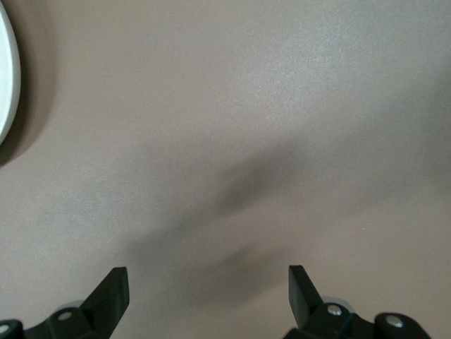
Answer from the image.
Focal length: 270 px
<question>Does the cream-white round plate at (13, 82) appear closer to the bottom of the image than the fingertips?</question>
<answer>No.</answer>
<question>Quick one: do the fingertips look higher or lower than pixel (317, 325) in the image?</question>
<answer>Higher.</answer>
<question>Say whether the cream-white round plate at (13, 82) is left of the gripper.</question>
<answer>Yes.</answer>
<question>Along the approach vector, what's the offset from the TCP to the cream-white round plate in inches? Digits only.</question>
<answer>1.8</answer>
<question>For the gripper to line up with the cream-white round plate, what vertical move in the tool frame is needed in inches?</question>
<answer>up 4.6</answer>
